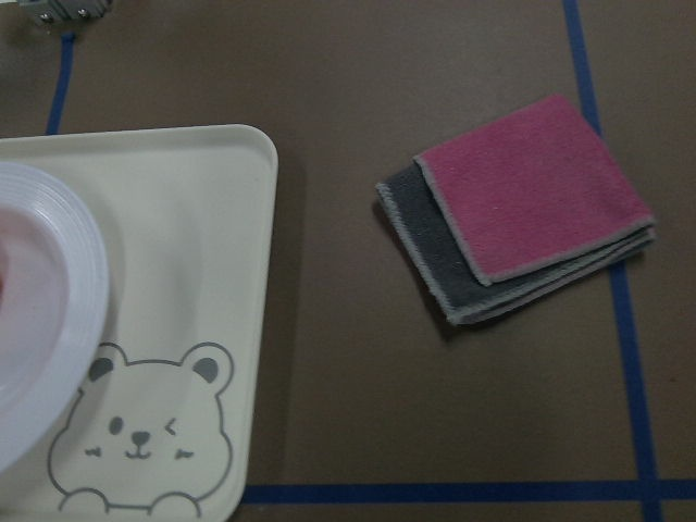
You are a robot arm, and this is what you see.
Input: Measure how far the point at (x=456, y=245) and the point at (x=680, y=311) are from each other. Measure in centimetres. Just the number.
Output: 13.2
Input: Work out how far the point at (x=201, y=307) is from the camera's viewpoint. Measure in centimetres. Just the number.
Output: 31.6
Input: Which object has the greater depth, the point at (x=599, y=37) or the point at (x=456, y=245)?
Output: point at (x=599, y=37)
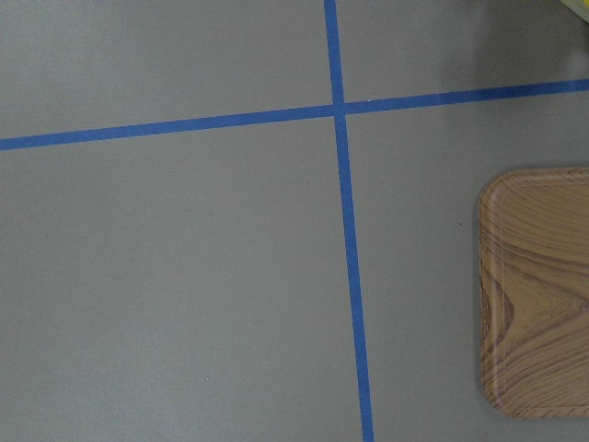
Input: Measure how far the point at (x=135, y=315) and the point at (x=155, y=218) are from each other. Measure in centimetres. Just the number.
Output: 9.4
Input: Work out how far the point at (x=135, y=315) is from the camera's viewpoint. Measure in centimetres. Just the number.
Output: 40.5
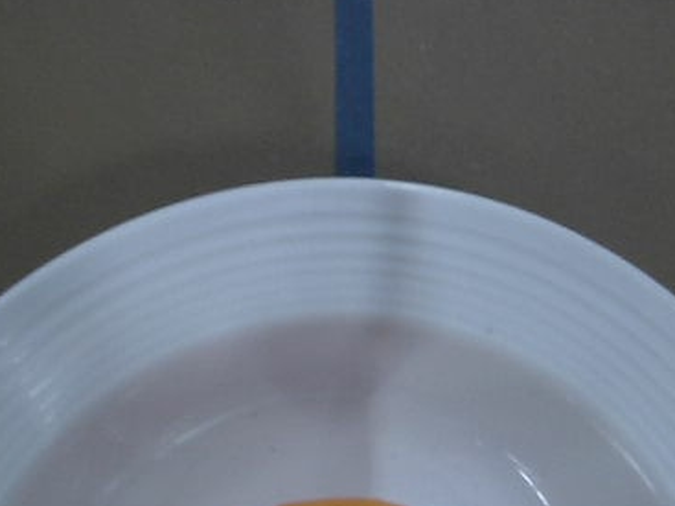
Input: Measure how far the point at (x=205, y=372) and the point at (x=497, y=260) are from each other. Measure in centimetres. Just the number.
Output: 6.8
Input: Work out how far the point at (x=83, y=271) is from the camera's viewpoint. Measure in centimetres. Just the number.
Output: 17.5
